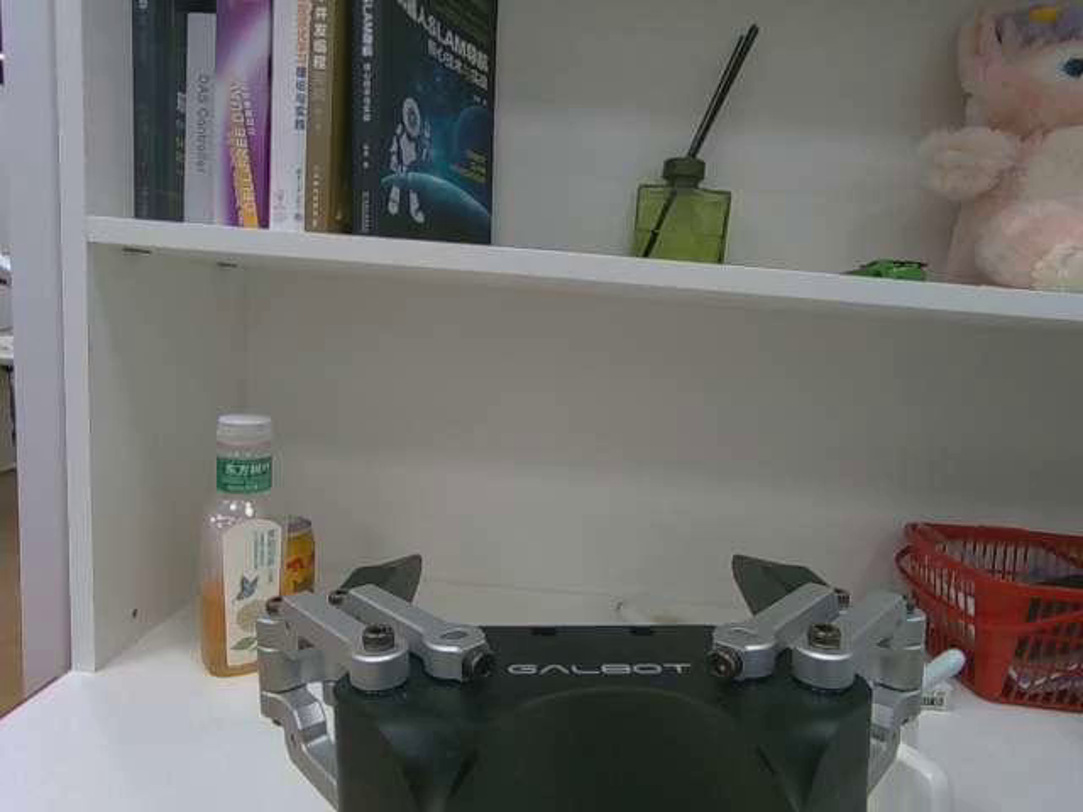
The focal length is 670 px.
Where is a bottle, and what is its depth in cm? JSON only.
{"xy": [242, 537], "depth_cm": 50.5}
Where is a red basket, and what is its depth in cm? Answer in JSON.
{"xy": [975, 579], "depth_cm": 53.6}
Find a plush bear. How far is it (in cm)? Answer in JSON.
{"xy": [1012, 164], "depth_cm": 56.7}
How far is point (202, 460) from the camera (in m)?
0.646
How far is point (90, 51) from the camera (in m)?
0.452
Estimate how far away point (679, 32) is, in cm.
64.9
